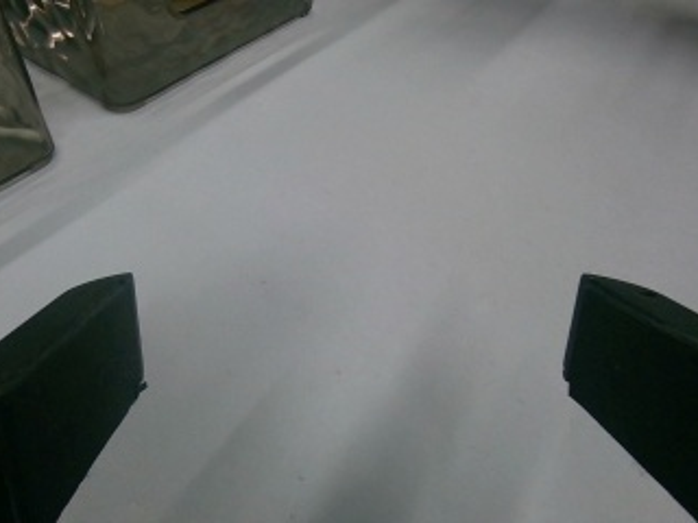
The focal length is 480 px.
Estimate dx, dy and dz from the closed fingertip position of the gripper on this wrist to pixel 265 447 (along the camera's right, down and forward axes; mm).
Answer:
(-23, 44, 15)

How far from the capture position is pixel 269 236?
6.86 inches

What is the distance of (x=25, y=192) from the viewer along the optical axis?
6.52 inches

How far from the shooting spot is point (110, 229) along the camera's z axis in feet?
0.535

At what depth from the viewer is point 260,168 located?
19.5cm

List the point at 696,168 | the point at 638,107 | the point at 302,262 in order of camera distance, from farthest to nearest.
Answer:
the point at 638,107 → the point at 696,168 → the point at 302,262

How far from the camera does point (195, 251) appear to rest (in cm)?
16.4

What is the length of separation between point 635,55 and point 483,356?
26.4cm

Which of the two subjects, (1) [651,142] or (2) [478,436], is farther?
(1) [651,142]

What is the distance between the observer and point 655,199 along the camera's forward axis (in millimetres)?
227

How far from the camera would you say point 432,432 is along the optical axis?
14.1cm

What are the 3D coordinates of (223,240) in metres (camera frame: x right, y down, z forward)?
(-0.046, -0.008, 0.169)

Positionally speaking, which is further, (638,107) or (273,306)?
(638,107)

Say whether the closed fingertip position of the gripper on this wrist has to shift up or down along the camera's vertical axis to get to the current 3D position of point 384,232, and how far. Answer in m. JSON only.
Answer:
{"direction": "up", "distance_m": 0.019}

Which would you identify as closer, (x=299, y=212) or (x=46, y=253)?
(x=46, y=253)

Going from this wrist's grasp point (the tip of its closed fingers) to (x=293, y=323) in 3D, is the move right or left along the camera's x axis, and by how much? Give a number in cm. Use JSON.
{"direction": "left", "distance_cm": 1.8}

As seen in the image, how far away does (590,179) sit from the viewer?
0.748 ft

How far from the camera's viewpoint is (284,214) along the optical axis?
0.182 meters

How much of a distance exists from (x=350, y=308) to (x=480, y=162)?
106mm

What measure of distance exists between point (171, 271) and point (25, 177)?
2.88 inches

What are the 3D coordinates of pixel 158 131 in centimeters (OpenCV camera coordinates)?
(-8.3, -5.6, 19.8)

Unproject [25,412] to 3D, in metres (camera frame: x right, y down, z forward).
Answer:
(-0.042, 0.020, 0.058)

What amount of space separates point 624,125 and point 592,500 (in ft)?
0.666

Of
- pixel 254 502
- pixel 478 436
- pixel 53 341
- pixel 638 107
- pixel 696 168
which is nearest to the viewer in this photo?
pixel 53 341

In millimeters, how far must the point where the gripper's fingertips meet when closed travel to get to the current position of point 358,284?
55

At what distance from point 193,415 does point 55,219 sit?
0.090 m

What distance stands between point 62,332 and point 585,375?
0.272ft
